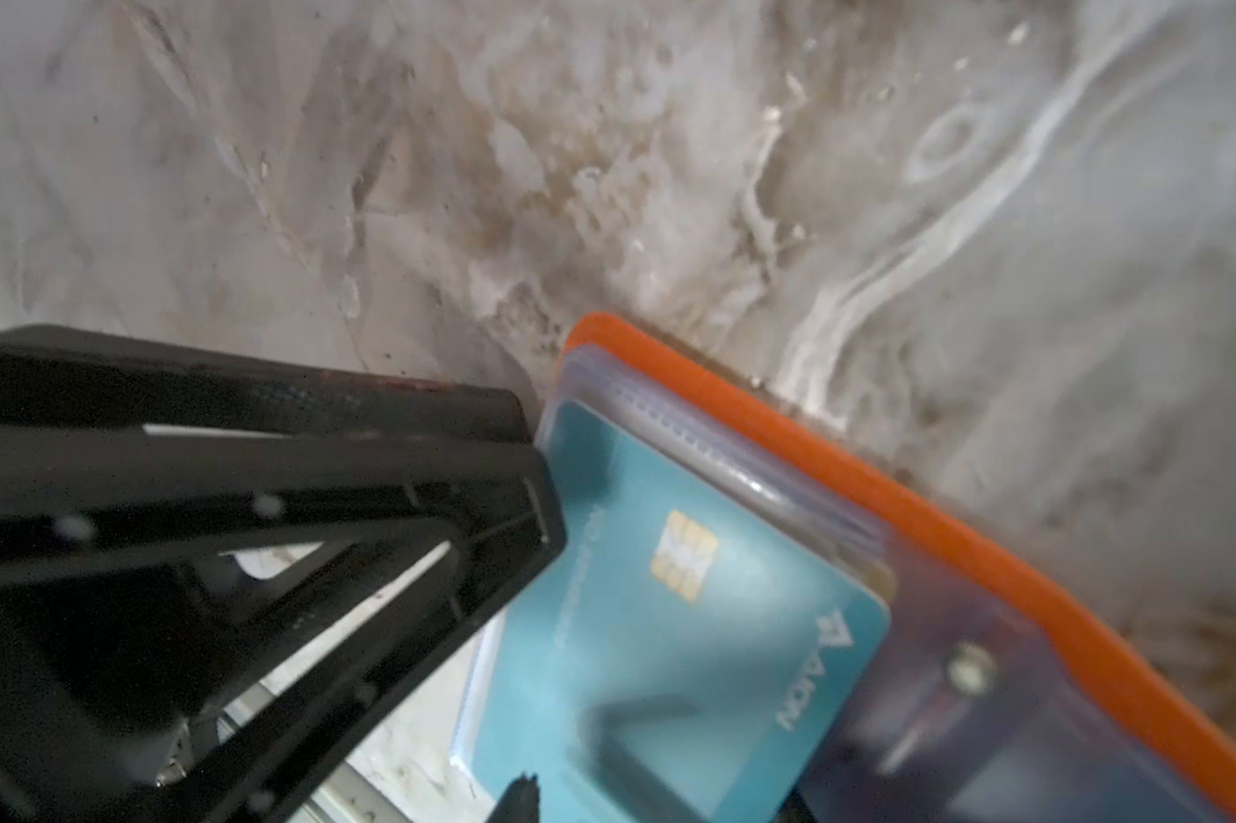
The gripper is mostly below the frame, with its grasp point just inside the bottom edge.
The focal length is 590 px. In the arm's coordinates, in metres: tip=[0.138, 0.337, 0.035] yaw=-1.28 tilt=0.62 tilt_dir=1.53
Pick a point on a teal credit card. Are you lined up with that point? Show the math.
Teal credit card: at (687, 647)
Going straight down, the gripper lands at: (647, 806)
Gap right in the image ≈ 0.006 m
Gap up in the image ≈ 0.028 m
Image right, in the arm's axes = (cos(yaw), sin(yaw)) = (cos(-1.28), sin(-1.28)) = (0.287, -0.958)
Image up, in the arm's axes = (-sin(yaw), cos(yaw)) = (0.958, 0.287)
Move = gap right × image right + gap up × image up = 0.006 × (0.287, -0.958) + 0.028 × (0.958, 0.287) = (0.029, 0.002) m
Goal = tip + move = (0.138, 0.337) + (0.029, 0.002) = (0.167, 0.339) m
Distance to move = √(0.029² + 0.002²) = 0.029 m
Lined up (within 0.02 m)? 0.029 ≥ 0.02, so no
